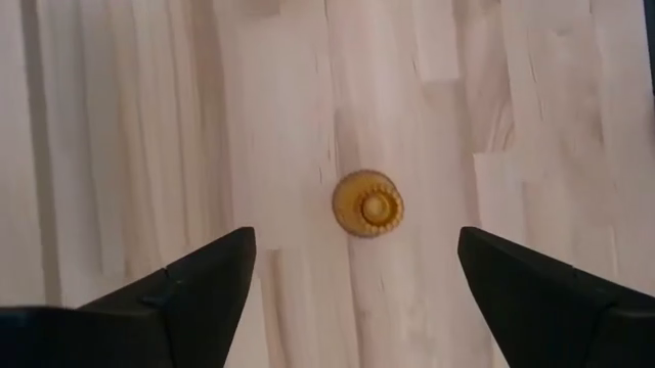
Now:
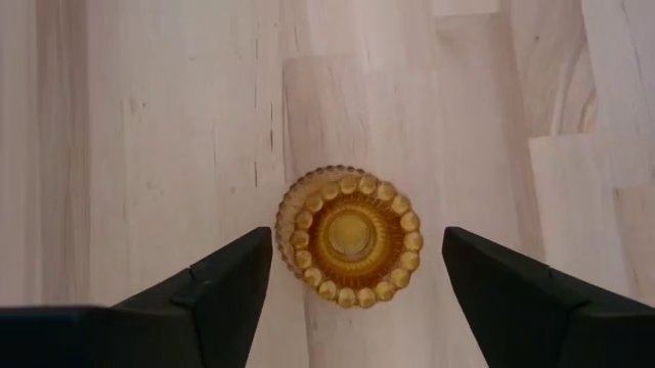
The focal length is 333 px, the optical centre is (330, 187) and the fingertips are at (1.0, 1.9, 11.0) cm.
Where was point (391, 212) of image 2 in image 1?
[392, 197]
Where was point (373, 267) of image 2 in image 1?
[385, 218]
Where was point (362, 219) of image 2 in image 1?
[379, 199]
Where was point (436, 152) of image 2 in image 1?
[420, 162]
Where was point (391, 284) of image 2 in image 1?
[392, 224]
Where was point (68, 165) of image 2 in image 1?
[219, 170]
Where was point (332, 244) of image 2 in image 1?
[371, 212]
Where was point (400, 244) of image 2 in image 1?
[396, 210]
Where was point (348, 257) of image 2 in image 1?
[374, 215]
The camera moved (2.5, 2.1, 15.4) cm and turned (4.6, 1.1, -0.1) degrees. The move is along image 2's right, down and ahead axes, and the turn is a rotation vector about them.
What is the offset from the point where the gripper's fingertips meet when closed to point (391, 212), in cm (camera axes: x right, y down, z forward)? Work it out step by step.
Same point in image 1: (392, 197)
Lens distortion: small, but there's too little parallax to triangulate reliably
Depth by eye ≈ 9.7 cm
Right of the camera = (x − centre x) × depth ÷ focal length = (391 − 330) × 9.7 ÷ 333 = 1.8 cm
Down from the camera = (y − centre y) × depth ÷ focal length = (212 − 187) × 9.7 ÷ 333 = 0.7 cm
From the fingertips = (right, down, depth) − fingertips = (1.8, 0.7, 9.7) − (1.0, 1.9, 11.0) = (0.8, -1.2, -1.3) cm
Between the fingers? maybe
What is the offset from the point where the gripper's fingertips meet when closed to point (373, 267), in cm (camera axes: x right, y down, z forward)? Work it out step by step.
Same point in image 1: (385, 218)
Lens distortion: small
Corrected for the turn = (385, 218) rotated by (-4.6, -1.1, 0.1) degrees = (379, 245)
Parallax in y = 245 − 267 = -22 px
Pixels from centre = 245 − 187 = 58 px
Depth = (focal length × move down − pixels from centre × move ahead) ÷ parallax = (333 × 2.1 − 58 × 15.4) ÷ (-22) = (699.3 − 893.2) ÷ (-22) = -193.9 ÷ (-22) = 8.8 cm
Right of the camera = (x − centre x) × depth ÷ focal length = (373 − 330) × 8.8 ÷ 333 = 1.1 cm
Down from the camera = (y − centre y) × depth ÷ focal length = (267 − 187) × 8.8 ÷ 333 = 2.1 cm
From the fingertips = (right, down, depth) − fingertips = (1.1, 2.1, 8.8) − (1.0, 1.9, 11.0) = (0.1, 0.2, -2.2) cm
Between the fingers? yes
